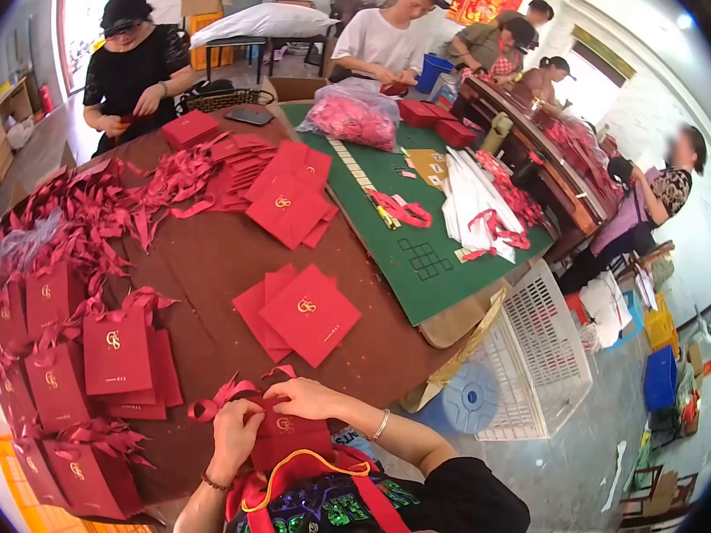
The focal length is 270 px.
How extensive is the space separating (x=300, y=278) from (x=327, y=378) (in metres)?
0.19

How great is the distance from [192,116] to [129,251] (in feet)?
1.62

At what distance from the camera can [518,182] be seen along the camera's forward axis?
1.08 meters

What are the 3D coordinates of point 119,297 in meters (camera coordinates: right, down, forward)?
(-0.487, 0.062, 0.405)

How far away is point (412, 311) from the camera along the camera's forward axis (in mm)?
572

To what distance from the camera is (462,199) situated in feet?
2.73

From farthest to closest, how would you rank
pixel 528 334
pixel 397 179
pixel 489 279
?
pixel 528 334 → pixel 397 179 → pixel 489 279

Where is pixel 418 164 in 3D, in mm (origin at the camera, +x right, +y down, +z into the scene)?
(218, -351, 881)

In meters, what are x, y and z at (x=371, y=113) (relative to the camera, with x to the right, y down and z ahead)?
(0.052, -0.470, 0.744)

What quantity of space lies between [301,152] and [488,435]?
126.2cm

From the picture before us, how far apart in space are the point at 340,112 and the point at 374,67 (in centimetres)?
52.1

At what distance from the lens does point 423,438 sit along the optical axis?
347 mm

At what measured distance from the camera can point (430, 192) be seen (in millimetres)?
814

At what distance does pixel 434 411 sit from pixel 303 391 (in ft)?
1.94

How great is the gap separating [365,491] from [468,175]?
0.99 meters

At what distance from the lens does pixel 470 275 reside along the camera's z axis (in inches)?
26.71

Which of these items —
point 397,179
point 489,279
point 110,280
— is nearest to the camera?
point 110,280

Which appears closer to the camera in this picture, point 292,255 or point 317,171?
point 292,255

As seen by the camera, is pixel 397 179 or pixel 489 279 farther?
pixel 397 179

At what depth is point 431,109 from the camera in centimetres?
109.7

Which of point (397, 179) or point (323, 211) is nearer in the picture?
point (323, 211)

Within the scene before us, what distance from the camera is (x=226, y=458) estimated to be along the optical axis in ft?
0.89

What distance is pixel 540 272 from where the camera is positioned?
109.3 centimetres
